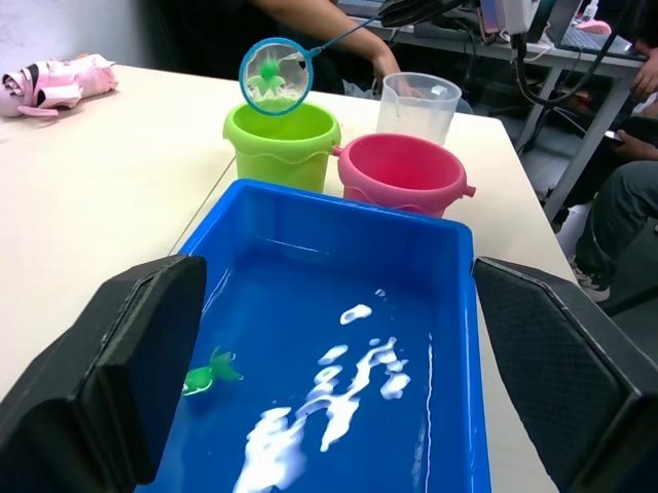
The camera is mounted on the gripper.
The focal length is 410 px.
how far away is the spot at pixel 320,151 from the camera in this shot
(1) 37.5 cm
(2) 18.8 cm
(1) 37.5 cm
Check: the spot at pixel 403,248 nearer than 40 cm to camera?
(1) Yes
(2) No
(1) Yes
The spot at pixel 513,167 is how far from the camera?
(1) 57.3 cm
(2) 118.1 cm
(1) 57.3 cm
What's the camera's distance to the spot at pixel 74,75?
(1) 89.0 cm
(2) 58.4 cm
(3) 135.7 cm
(2) 58.4 cm
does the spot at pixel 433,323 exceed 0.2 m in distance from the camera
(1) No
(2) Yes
(2) Yes
